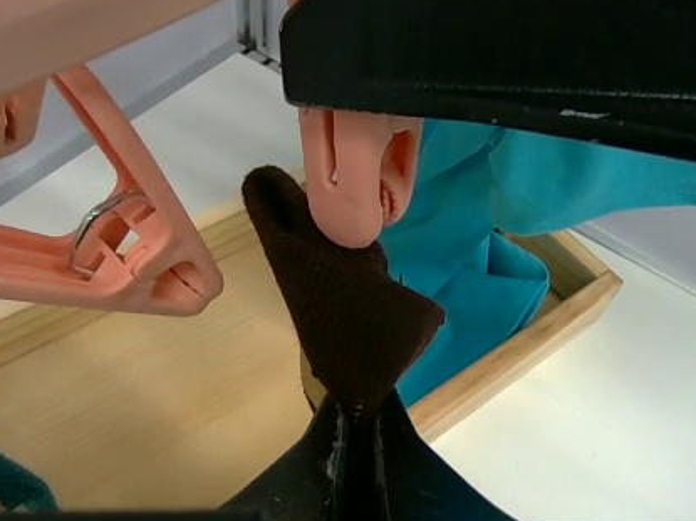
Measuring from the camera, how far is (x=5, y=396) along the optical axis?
44.8 centimetres

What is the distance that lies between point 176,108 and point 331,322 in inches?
23.24

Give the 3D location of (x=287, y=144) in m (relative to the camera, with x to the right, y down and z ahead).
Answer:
(-0.058, -0.111, 0.651)

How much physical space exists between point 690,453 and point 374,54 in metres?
0.494

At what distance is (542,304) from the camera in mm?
524

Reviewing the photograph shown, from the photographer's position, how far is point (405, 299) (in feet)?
0.435

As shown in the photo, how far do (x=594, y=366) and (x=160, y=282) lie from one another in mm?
480

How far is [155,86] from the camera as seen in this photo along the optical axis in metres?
0.695

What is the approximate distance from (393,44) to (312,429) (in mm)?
67

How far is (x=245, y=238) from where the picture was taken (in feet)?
1.784

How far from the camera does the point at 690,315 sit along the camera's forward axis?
0.565m

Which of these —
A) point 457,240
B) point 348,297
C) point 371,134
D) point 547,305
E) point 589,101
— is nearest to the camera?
point 589,101

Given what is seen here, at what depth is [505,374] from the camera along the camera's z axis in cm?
46.0

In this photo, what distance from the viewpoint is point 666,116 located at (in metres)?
0.076

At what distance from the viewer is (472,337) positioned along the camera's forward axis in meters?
0.494

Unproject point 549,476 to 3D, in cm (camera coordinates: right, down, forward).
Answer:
(14.4, 15.4, 45.3)

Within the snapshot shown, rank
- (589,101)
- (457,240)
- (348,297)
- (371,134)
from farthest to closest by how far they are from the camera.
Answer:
(457,240) > (348,297) > (371,134) > (589,101)

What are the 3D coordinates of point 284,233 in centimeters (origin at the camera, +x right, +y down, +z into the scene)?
(-1.3, -0.5, 13.1)

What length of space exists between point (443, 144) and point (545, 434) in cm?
24.1

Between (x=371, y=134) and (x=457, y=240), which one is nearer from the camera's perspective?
(x=371, y=134)

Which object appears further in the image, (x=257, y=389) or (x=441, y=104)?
(x=257, y=389)

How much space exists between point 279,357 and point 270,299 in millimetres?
55

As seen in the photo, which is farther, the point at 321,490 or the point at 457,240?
the point at 457,240
